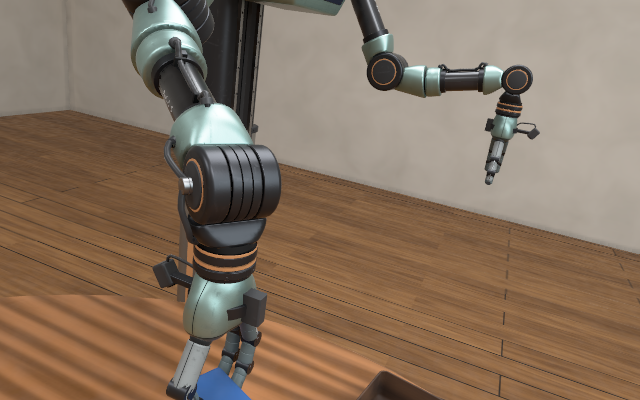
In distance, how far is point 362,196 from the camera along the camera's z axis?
3.899 metres

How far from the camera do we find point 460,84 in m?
1.134

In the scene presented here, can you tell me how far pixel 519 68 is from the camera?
3.493 ft

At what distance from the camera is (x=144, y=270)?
7.570 ft

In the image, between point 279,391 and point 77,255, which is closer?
point 279,391

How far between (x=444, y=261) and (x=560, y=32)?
1920 millimetres

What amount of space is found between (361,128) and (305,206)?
1.045 meters

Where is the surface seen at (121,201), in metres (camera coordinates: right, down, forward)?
(-1.329, 0.010, 3.082)

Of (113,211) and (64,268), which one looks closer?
(64,268)

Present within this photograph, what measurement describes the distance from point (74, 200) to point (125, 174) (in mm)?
637

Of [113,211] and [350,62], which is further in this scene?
[350,62]

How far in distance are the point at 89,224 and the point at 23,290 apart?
2.401ft

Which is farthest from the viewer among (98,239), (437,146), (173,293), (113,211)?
(437,146)

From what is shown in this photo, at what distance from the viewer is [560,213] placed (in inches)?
144.03

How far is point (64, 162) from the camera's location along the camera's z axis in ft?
11.986

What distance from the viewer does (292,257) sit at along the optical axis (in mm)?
2666

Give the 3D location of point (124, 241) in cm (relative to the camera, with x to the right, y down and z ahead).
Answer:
(-108.8, 23.1, 256.3)

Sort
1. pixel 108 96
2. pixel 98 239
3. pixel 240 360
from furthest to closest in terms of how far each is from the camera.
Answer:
pixel 108 96
pixel 98 239
pixel 240 360

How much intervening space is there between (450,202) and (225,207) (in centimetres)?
378.7

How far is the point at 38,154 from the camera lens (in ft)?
12.295

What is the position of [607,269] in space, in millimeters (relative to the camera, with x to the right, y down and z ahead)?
(1969, 476, 3153)

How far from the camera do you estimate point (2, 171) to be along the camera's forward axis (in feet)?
10.792

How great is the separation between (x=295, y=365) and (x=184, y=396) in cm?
27.4
